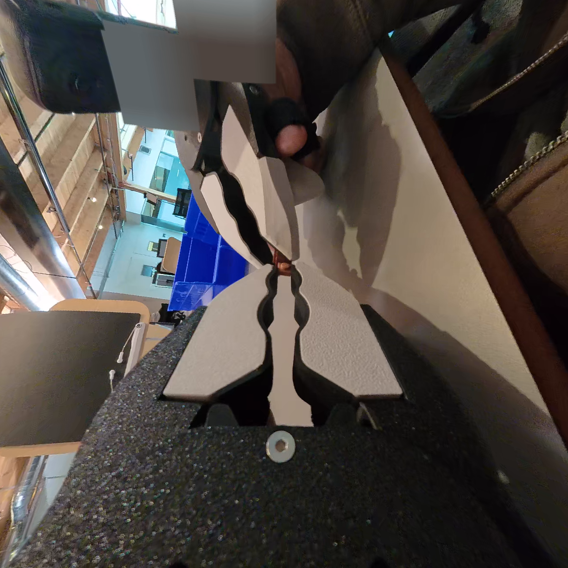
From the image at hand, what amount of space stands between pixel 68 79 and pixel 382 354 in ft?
0.647

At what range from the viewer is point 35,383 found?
0.531 metres

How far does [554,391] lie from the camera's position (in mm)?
74

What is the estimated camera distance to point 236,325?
0.281ft

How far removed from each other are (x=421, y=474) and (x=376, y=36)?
0.247 metres

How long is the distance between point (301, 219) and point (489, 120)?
170 millimetres

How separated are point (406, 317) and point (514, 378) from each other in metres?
0.046

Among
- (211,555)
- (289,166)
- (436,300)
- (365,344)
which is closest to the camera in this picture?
(211,555)

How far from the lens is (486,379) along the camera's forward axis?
8.7 centimetres

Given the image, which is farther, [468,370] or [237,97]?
[237,97]

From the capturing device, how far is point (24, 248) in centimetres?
332.2

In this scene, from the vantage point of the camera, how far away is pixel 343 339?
0.262 feet

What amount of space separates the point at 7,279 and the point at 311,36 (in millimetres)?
4352

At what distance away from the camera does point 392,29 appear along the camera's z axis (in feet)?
0.572

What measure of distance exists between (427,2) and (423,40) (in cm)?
10.1

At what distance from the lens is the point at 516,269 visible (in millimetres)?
114

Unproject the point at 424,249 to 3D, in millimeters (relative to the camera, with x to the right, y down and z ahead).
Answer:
(69, -17, 118)

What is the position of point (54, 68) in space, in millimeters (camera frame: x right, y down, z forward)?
(-112, -106, 117)

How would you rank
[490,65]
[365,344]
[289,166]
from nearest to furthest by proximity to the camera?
[365,344] → [289,166] → [490,65]

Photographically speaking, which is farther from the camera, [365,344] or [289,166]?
[289,166]

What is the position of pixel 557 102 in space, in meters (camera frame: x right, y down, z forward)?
(0.170, -0.113, 0.149)

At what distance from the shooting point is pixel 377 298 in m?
0.139

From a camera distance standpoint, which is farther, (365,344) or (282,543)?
(365,344)
